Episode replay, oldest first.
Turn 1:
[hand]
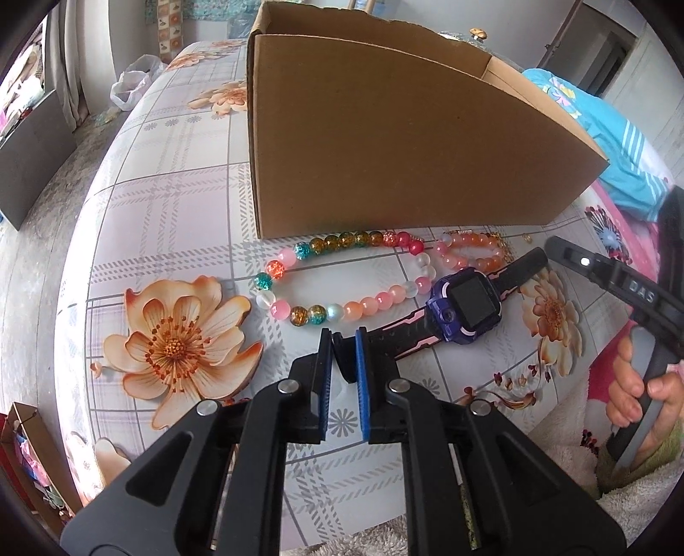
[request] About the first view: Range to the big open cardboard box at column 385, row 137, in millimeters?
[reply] Its depth is about 105 mm.
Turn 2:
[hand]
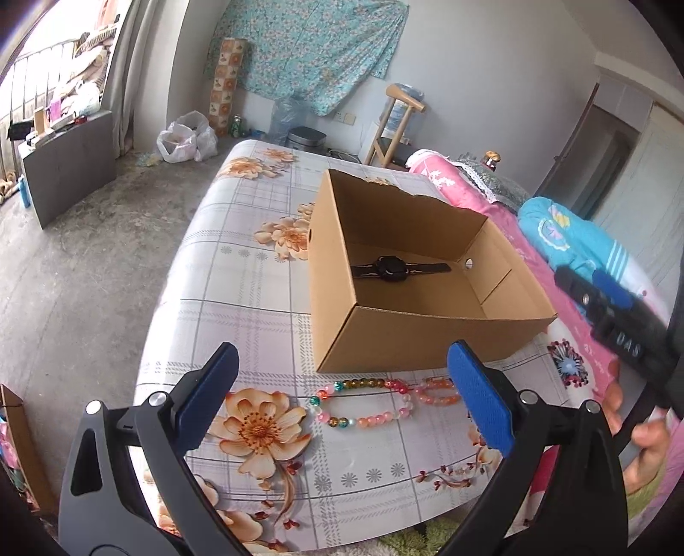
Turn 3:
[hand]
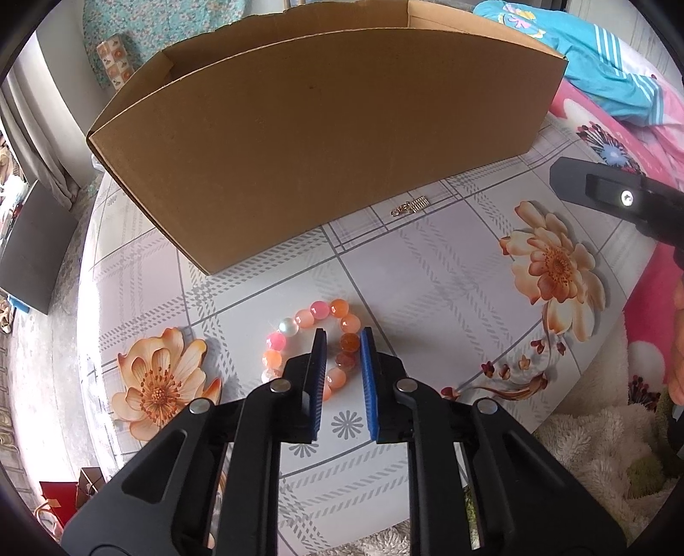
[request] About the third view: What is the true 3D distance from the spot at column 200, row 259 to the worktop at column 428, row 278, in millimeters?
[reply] It comes to 131 mm.
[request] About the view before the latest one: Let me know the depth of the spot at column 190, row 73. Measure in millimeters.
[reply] That's 1169 mm.
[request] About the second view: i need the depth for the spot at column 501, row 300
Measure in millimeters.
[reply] I'd estimate 370 mm.
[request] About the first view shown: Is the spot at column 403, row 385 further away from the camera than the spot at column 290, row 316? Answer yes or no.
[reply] no
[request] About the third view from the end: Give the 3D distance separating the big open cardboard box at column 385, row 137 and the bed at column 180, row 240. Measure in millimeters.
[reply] Somewhere around 130 mm.
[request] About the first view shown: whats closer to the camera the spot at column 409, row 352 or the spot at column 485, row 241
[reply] The spot at column 409, row 352, by the look of it.
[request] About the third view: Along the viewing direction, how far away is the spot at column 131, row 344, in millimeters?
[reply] Somewhere near 129 mm.
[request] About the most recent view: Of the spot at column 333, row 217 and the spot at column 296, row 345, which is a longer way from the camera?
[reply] The farther one is the spot at column 333, row 217.
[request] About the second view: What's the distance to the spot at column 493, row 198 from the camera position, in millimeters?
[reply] The depth is 786 mm.
